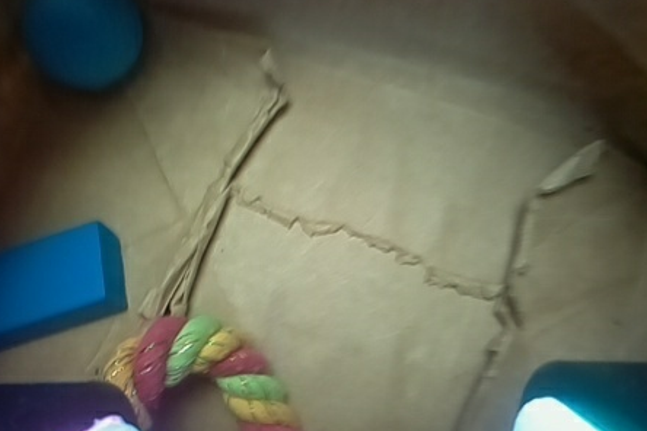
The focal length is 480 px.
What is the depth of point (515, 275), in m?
0.169
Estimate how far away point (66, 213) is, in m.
0.174
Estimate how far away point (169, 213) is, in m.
0.173
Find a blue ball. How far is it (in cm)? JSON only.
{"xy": [82, 25], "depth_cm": 15.7}
